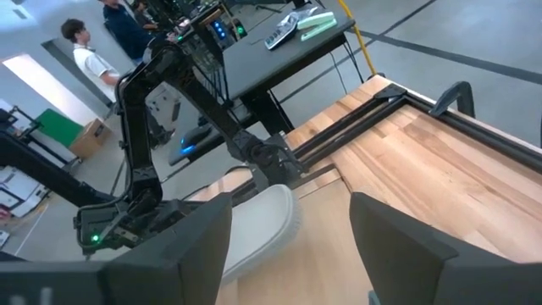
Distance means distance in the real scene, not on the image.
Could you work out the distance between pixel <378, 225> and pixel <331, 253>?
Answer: Approximately 33.1 cm.
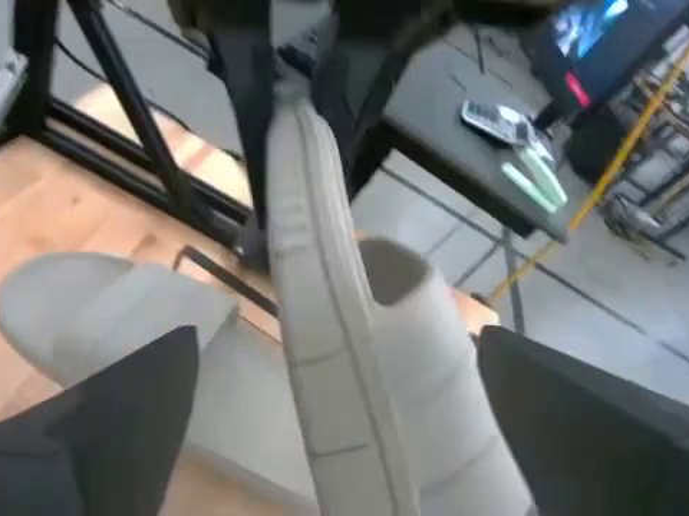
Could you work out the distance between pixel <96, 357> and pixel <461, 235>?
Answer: Approximately 278.4 cm.
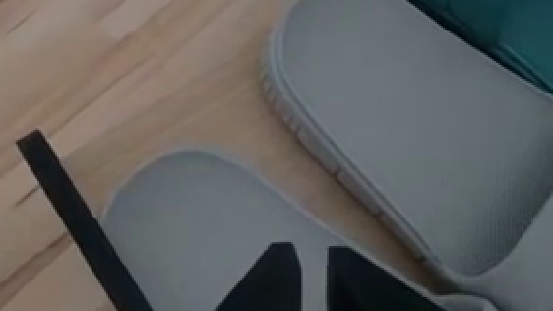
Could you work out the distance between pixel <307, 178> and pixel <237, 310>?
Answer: Approximately 36.9 cm.
